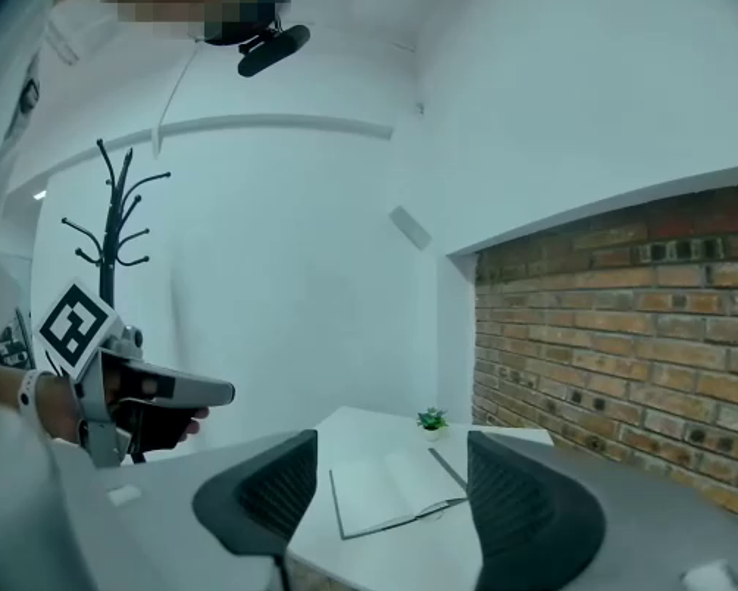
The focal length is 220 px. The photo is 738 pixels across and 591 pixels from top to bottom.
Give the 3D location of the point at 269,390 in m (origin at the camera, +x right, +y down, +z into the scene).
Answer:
(-0.462, 0.426, 0.915)

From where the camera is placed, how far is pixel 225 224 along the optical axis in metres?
0.94

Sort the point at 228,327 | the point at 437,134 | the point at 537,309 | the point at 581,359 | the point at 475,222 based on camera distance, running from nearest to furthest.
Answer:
the point at 581,359, the point at 537,309, the point at 475,222, the point at 228,327, the point at 437,134

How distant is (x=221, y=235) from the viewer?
92.9cm

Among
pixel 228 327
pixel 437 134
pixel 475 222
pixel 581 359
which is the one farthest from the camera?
pixel 437 134

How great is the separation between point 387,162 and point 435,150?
265 mm

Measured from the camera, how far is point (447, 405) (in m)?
0.94

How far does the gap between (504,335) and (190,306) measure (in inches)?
54.37

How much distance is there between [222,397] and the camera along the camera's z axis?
18.3 centimetres

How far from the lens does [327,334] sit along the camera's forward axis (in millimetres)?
996

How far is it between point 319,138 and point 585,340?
4.720ft

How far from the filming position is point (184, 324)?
2.819 feet

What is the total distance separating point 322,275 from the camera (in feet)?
3.33

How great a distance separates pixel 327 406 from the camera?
0.96 metres

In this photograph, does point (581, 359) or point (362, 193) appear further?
point (362, 193)

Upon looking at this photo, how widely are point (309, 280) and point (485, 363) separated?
89.1 cm

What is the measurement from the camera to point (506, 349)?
776 mm

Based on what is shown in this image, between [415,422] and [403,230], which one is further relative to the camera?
[403,230]

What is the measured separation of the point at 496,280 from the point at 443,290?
0.780 feet

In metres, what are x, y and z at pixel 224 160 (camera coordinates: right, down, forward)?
(-0.737, -0.698, 0.950)

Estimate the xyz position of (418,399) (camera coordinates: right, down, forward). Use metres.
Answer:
(0.257, 0.543, 1.060)

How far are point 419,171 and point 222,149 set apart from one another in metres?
1.02

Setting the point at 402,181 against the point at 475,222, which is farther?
the point at 402,181
